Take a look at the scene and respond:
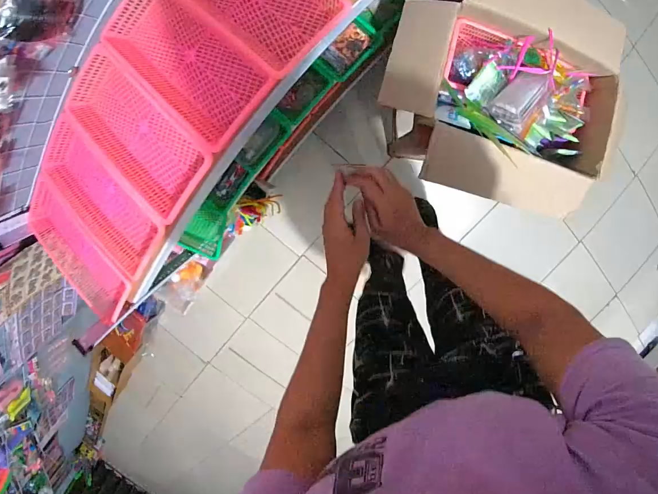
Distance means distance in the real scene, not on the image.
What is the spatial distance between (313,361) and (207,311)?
3.856ft

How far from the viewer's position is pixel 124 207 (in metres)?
0.54

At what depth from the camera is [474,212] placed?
3.858 ft

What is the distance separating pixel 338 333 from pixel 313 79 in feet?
1.68

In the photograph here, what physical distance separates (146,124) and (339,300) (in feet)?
1.32

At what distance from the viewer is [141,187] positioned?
0.49 meters

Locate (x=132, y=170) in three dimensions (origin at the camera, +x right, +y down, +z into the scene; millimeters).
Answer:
(-315, -115, 483)

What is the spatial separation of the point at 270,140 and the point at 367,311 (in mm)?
436

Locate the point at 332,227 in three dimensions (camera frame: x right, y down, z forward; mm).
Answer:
(4, -27, 497)

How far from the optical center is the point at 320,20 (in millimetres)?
396

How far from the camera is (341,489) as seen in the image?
241mm

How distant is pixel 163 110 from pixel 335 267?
12.98 inches

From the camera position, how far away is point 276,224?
54.10 inches

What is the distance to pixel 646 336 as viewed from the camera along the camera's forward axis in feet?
4.36

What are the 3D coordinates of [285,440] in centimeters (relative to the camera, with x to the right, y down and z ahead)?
(-5.7, 23.4, 37.6)

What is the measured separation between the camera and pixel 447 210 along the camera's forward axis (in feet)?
3.95

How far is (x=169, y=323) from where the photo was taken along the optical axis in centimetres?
150.7

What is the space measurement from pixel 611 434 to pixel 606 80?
660 mm
